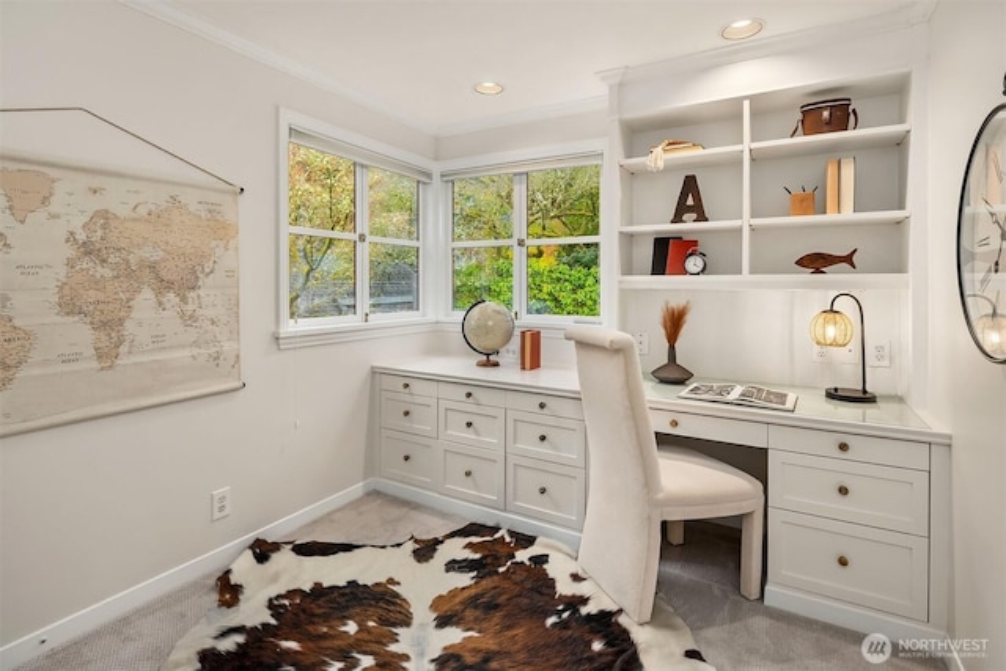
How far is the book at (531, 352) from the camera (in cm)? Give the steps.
Opposite edges: (530, 329), (530, 370)
Real span ≈ 24.5 cm
Span in pixels = 370 − 329 = 41 px
Focal length ≈ 540 px
Distance from the camera = focal length × real span / span in pixels = 540 × 24.5 / 41 = 322.7 cm
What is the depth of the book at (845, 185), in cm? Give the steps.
Opposite edges: (847, 157), (846, 214)
Real span ≈ 24.4 cm
Span in pixels = √((847 − 846)² + (214 − 157)²) = 57 px
Distance from the camera = focal length × real span / span in pixels = 540 × 24.4 / 57 = 231.2 cm
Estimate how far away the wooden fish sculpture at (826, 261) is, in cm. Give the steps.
Opposite edges: (794, 264), (854, 259)
Real span ≈ 26.8 cm
Span in pixels = √((854 − 794)² + (264 − 259)²) = 60 px
Distance from the camera = focal length × real span / span in pixels = 540 × 26.8 / 60 = 241.2 cm
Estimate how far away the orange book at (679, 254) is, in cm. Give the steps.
Opposite edges: (682, 238), (682, 275)
Real span ≈ 19.2 cm
Span in pixels = 275 − 238 = 37 px
Distance from the camera = focal length × real span / span in pixels = 540 × 19.2 / 37 = 280.2 cm
